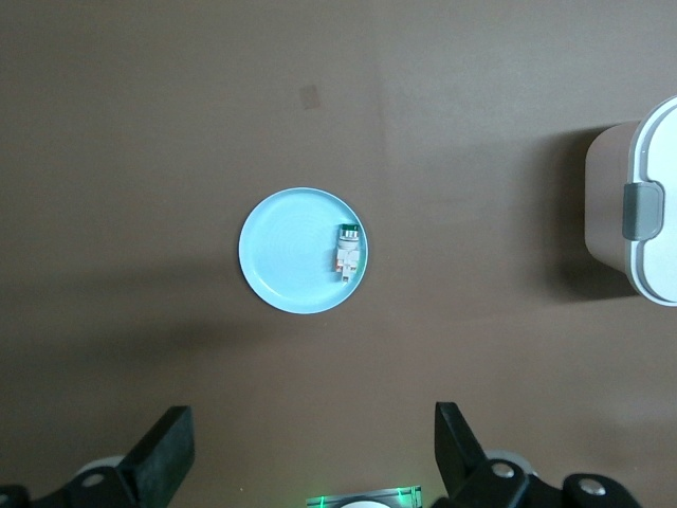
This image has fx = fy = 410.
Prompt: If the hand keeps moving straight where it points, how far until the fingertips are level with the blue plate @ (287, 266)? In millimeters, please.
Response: Something like 440 millimeters.

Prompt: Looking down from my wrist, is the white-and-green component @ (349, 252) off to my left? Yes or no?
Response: no

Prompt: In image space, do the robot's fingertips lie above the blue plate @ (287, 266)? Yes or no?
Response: No.

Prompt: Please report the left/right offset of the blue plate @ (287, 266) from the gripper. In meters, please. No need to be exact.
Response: 0.07 meters left, roughly.

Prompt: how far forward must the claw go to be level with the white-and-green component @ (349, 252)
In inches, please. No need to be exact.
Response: Approx. 16 inches.

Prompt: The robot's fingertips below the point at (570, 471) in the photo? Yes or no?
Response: No.

